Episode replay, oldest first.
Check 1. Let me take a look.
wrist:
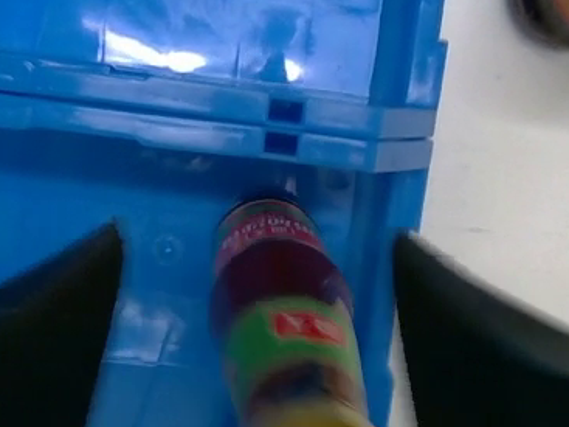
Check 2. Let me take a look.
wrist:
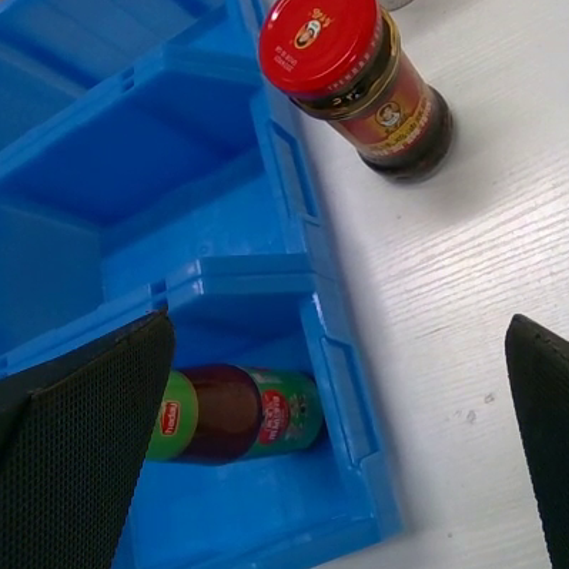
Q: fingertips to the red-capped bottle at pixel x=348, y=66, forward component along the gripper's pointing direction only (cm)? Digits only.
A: 15.3
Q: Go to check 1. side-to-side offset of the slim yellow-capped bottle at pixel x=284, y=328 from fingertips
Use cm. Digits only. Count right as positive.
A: 0.7
